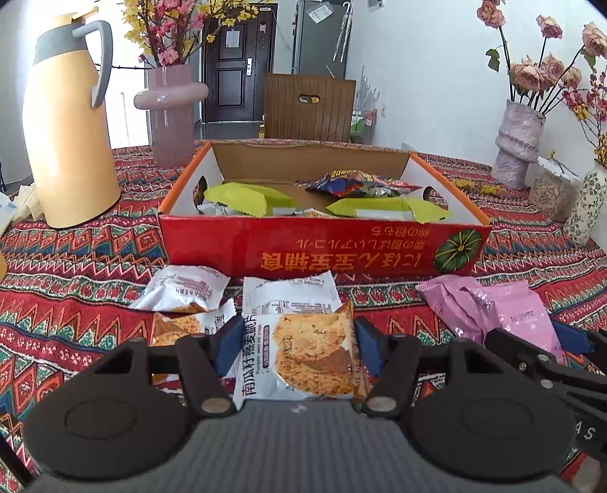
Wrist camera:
| the wooden chair camera depth | 43.6 inches. |
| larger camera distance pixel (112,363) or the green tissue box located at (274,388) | No green tissue box in view. |
| distance camera to pixel (95,150) | 11.6 inches. |
| the open red cardboard box located at (326,248) depth estimate | 9.5 inches. |
| the pink vase located at (171,114) depth estimate | 17.2 inches. |
| Distance (the white oat-cookie packet located at (304,358), pixel (220,239)) | 5.4 inches. |
